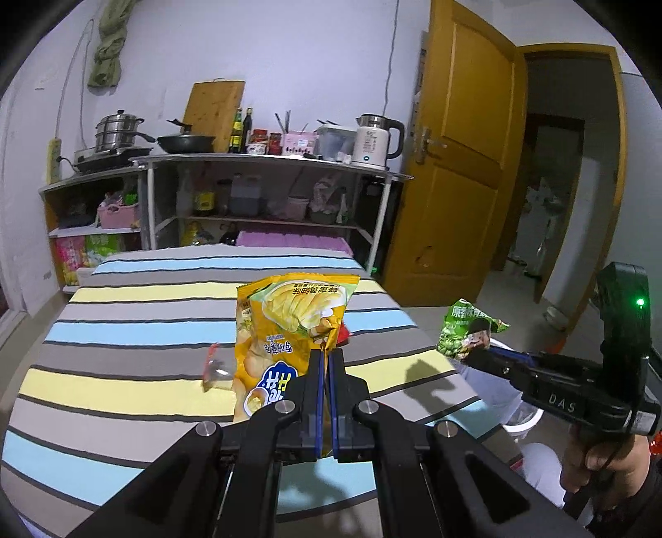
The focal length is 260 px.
If you measured straight from pixel column 315, row 194 to pixel column 303, row 122 with a ruler, what would you get, in m? Number only. 0.447
What's the depth to pixel column 428, row 198, in m? Number only. 1.141
How far is pixel column 402, row 230 from pixel column 360, row 479, in m? Number only. 1.171
When you look at this picture and think about how far things are from the camera, which would you say is nearer, pixel column 259, row 160 or pixel column 303, row 122? pixel column 259, row 160
How far apart are pixel column 259, row 160 and pixel column 494, row 154 in real space, point to point, in m? Number only. 1.268
Looking at this photo, what's the depth of pixel column 494, row 154, in m? Number only. 1.079
How far away from the viewer does pixel column 402, row 230 sit, in m? Number only. 1.197
Who's farther from the camera here, pixel column 315, row 194 or pixel column 360, row 479? pixel column 315, row 194
